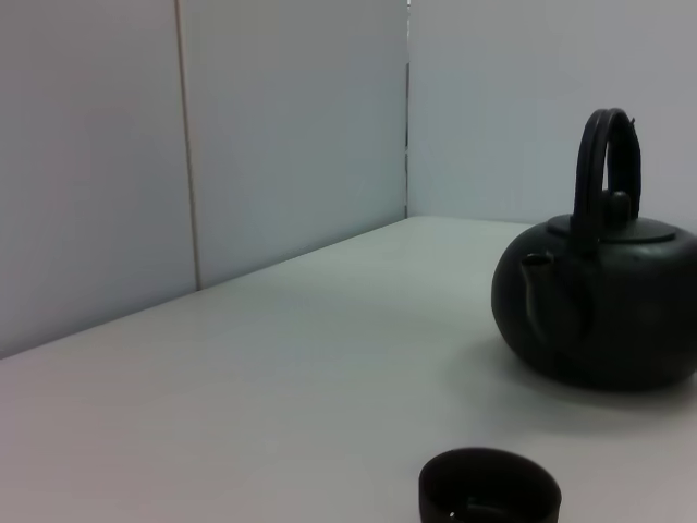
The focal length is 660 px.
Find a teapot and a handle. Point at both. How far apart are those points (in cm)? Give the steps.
Teapot: pixel (594, 289), depth ≈ 35.3 cm
Handle: pixel (608, 131), depth ≈ 36.8 cm
Offset across the image ≈ 8.7 cm
Depth offset = 36.8 - 35.3 = 1.5 cm
Total distance = √(offset across the image² + depth offset²) = √(8.7² + 1.5²) = 8.8 cm
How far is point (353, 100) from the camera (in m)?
0.779
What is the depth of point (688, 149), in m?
0.737
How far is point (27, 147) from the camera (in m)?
0.450
